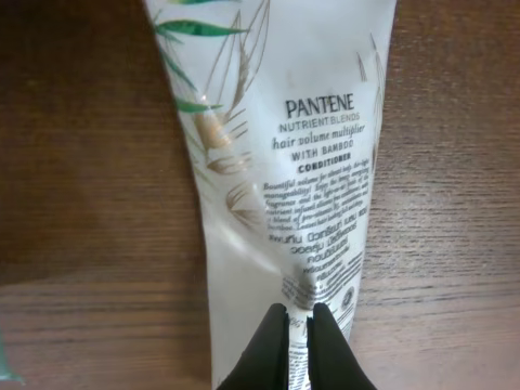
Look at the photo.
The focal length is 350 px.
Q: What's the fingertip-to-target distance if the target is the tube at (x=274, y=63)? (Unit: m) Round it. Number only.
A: 0.08
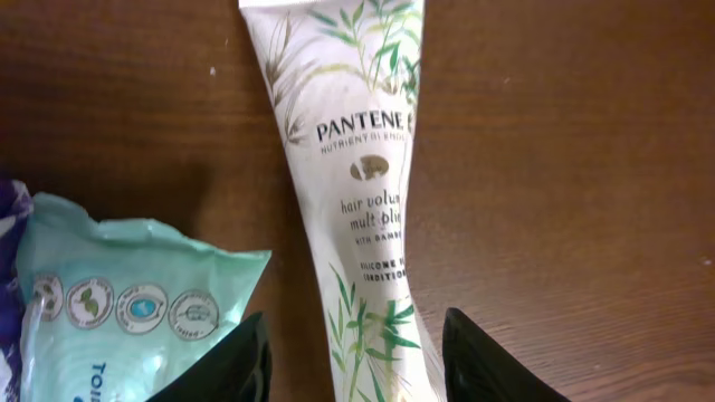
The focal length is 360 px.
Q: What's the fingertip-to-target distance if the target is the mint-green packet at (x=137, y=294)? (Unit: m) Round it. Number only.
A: 0.06
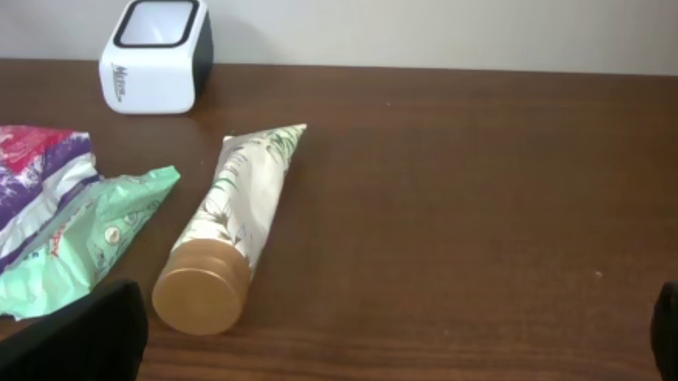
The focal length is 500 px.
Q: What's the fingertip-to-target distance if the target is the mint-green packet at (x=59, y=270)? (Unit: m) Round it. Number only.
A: 0.27
